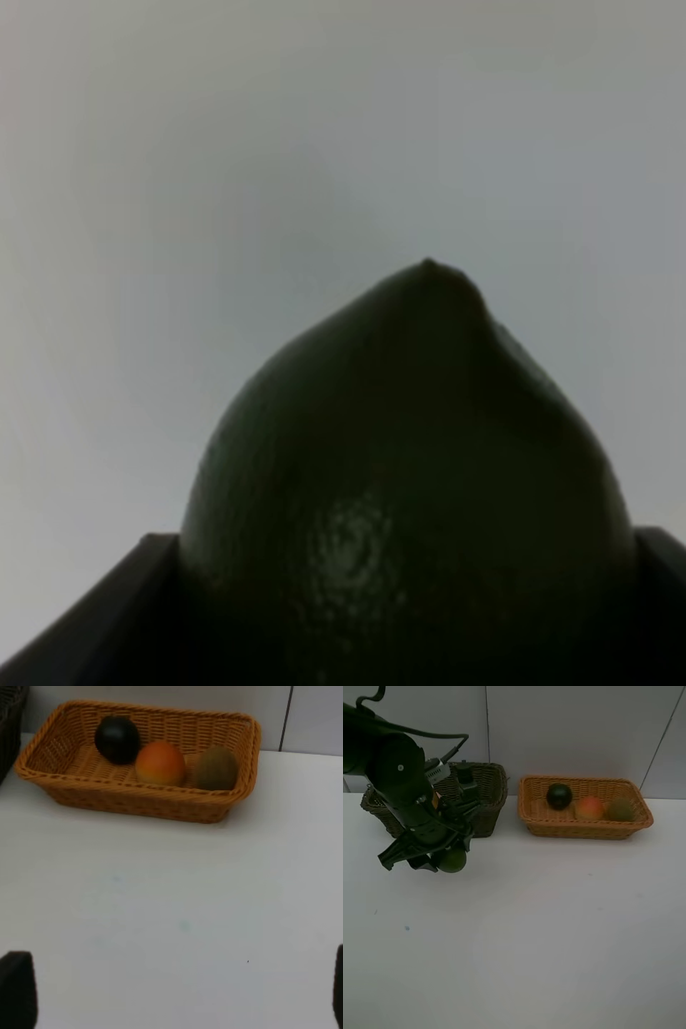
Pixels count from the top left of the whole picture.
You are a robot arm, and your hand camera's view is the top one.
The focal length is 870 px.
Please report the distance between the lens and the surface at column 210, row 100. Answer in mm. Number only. 200
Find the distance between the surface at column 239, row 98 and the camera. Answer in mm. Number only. 201
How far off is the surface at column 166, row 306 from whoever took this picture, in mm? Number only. 205
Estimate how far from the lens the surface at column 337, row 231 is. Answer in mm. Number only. 211
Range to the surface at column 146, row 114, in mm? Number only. 197
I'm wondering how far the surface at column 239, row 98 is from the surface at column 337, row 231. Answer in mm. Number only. 38
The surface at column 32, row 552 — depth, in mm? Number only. 208
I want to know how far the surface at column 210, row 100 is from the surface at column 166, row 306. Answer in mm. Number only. 48
